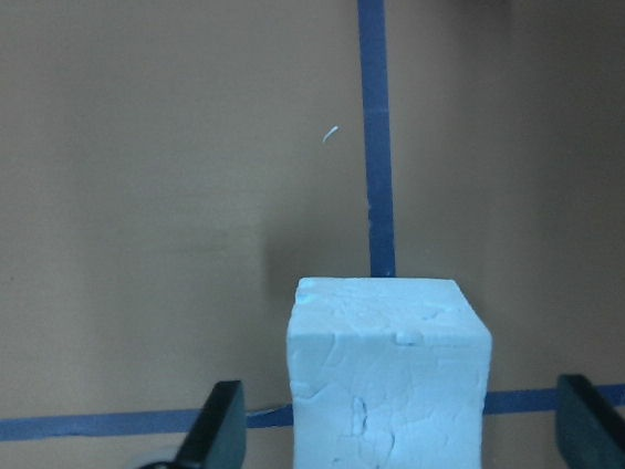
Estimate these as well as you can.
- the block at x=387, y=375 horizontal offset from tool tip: left: 0.4 cm
